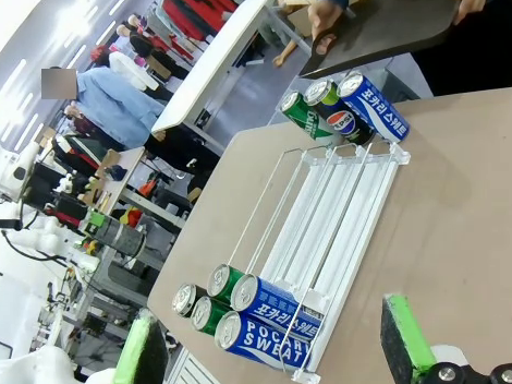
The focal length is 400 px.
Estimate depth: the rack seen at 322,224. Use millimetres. 670 millimetres
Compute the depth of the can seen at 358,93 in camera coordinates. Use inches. 22.8 inches
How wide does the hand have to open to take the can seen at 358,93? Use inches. 2.0 inches
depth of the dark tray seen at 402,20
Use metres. 0.713 metres
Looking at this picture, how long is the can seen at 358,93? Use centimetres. 13.5 centimetres
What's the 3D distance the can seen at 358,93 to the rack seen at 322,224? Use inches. 8.9 inches
